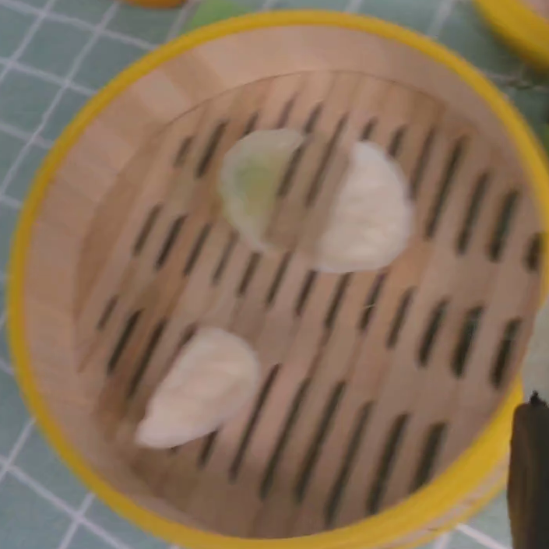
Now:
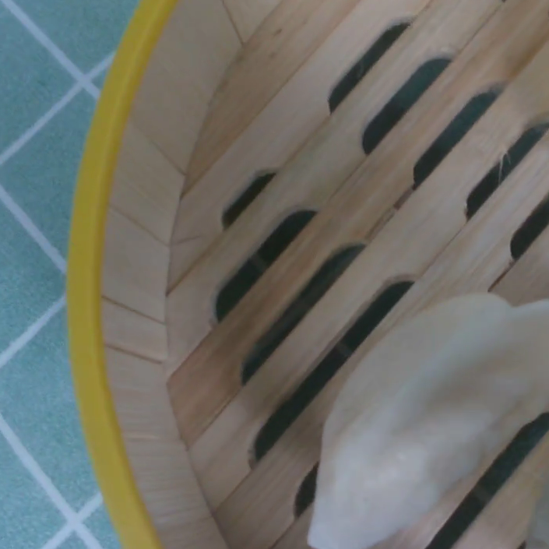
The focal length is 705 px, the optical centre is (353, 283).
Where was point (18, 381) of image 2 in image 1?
[16, 487]
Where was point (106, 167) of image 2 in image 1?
[14, 346]
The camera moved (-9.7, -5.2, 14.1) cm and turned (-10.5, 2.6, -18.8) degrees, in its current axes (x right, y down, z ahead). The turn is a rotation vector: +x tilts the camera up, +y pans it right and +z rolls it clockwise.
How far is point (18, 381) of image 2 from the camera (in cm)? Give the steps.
Same point in image 1: (16, 487)
Lens distortion: small
With the camera's turn undone = (16, 487) rotated by (10.5, -2.6, 18.8) degrees = (-44, 235)
Shift in y = 235 - 381 = -146 px
Pixels from centre = 235 - 283 = -48 px
Depth = (focal length * move down - pixels from centre * move ahead) / shift = (705 * (-5.2) - (-48) * 14.1) / (-146) = (-3666 - (-676.8)) / (-146) = -2989.2 / (-146) = 20.5 cm
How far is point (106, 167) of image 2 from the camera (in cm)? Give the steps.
Same point in image 1: (14, 346)
Lens distortion: small
With the camera's turn undone = (14, 346) rotated by (10.5, -2.6, 18.8) degrees = (-12, 96)
Shift in x = -12 - 106 = -118 px
Pixels from centre = -12 - 353 = -365 px
Depth = (focal length * move right - pixels from centre * move ahead) / shift = (705 * (-9.7) - (-365) * 14.1) / (-118) = (-6838.5 - (-5146.5)) / (-118) = -1692 / (-118) = 14.3 cm
